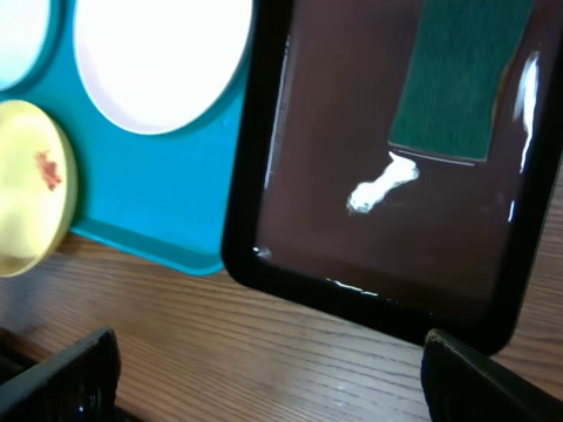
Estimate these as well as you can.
**Question:** To grab the sponge, should the operator jog the gripper to the left or right, as seen in the camera image?
Options: right | left
**Answer:** right

**Question:** Which direction, right or left, do you sweep the sponge to get it farther from the gripper, as the camera sees it?
Options: left | right
**Answer:** right

